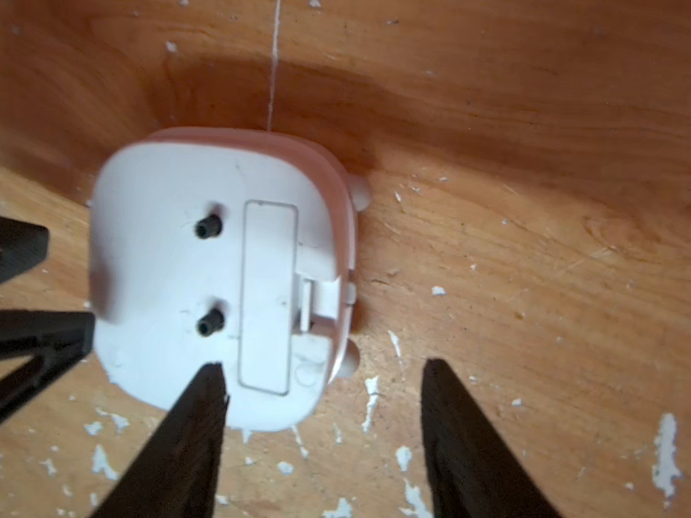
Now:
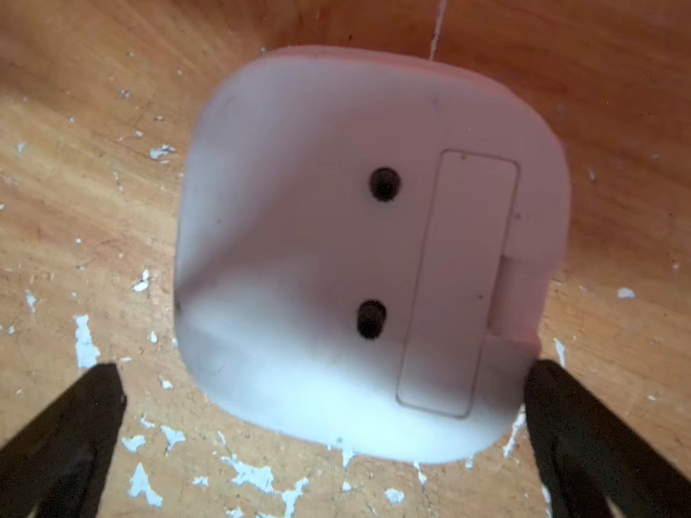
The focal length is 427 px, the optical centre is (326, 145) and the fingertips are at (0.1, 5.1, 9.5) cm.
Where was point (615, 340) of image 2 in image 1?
[435, 330]
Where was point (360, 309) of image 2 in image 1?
[207, 316]
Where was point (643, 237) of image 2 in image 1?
[444, 244]
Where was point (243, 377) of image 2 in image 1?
[138, 369]
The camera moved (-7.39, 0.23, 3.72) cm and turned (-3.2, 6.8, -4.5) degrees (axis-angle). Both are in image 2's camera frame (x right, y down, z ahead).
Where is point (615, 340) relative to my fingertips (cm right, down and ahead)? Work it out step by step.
In image 1: (435, 330)
Lens distortion: small
Corrected for the turn = (435, 330) rotated by (3.2, -6.8, 4.5) degrees = (367, 305)
Parallax in x = 367 − 615 = -248 px
Pixels from centre = 367 − 326 = 41 px
Depth = (focal length × move right − pixels from centre × move ahead) ÷ parallax = (427 × (-7.39) − 41 × 3.72) ÷ (-248) = (-3155.53 − 152.52) ÷ (-248) = -3308.05 ÷ (-248) = 13.3 cm
Right of the camera ≈ 9.1 cm
Down from the camera ≈ 5.7 cm
Offset = (right, down, depth) − fingertips = (9.1, 5.7, 13.3) − (0.1, 5.1, 9.5) = (9.0, 0.6, 3.8) cm
Between the fingers? no
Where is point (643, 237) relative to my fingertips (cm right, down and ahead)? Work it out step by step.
In image 1: (444, 244)
Lens distortion: small
Corrected for the turn = (444, 244) rotated by (3.2, -6.8, 4.5) degrees = (383, 224)
Parallax in x = 383 − 643 = -260 px
Pixels from centre = 383 − 326 = 57 px
Depth = (focal length × move right − pixels from centre × move ahead) ÷ parallax = (427 × (-7.39) − 57 × 3.72) ÷ (-260) = (-3155.53 − 212.04) ÷ (-260) = -3367.57 ÷ (-260) = 13.0 cm
Right of the camera ≈ 9.7 cm
Down from the camera ≈ 2.6 cm
Offset = (right, down, depth) − fingertips = (9.7, 2.6, 13.0) − (0.1, 5.1, 9.5) = (9.6, -2.5, 3.5) cm
Between the fingers? no
